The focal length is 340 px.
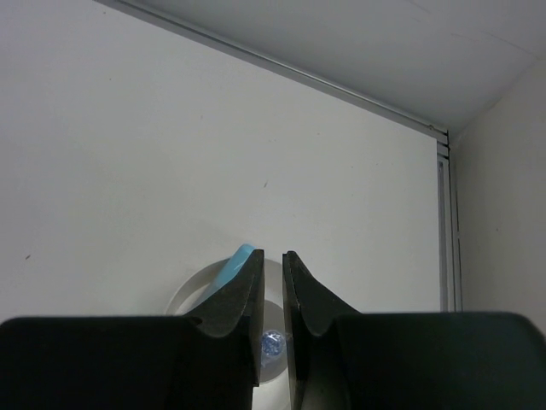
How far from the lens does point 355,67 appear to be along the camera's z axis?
23.35 inches

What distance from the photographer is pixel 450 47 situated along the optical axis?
20.85 inches

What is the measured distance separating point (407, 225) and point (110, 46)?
50.9cm

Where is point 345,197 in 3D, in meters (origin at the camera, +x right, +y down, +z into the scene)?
(0.095, -0.016, 0.486)

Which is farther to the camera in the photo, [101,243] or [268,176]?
[268,176]

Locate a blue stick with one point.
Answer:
[240, 259]

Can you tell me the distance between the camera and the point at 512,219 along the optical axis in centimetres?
47.2

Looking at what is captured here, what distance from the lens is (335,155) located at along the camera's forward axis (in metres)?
0.516

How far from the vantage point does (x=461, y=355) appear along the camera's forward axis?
3.1cm

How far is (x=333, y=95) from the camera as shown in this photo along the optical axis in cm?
59.6

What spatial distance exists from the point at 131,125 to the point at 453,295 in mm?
508

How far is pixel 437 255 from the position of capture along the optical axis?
487 mm

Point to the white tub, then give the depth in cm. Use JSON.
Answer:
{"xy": [198, 289], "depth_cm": 29.8}

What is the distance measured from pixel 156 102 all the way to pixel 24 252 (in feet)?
0.807

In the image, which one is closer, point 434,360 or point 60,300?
point 434,360

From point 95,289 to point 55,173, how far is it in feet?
0.478

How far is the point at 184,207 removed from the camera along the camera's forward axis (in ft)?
1.340

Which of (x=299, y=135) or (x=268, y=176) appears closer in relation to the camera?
(x=268, y=176)

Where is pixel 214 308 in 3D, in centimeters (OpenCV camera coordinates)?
(-1.6, 2.5, 8.4)
